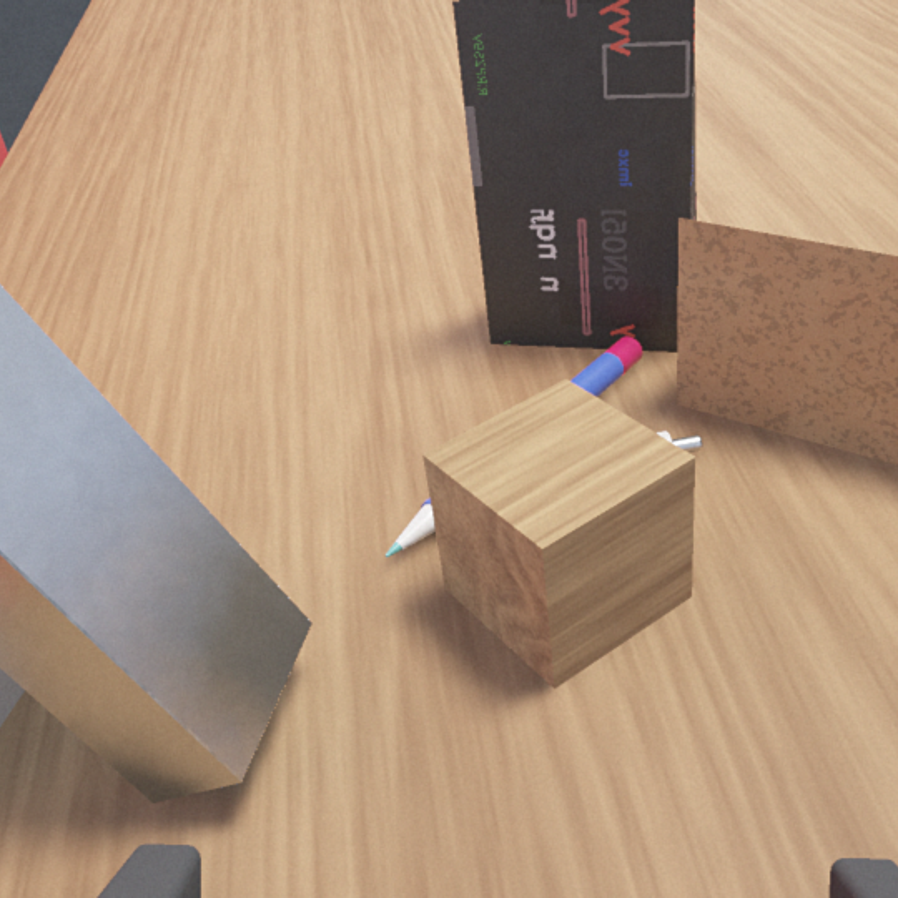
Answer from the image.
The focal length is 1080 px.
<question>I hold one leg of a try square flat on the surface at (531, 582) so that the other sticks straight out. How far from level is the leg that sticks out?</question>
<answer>approximately 0 degrees</answer>
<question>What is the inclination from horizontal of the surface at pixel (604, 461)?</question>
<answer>approximately 0 degrees</answer>
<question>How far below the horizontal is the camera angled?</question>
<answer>approximately 37 degrees</answer>
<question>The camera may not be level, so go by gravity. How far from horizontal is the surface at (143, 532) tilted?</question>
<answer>approximately 62 degrees</answer>
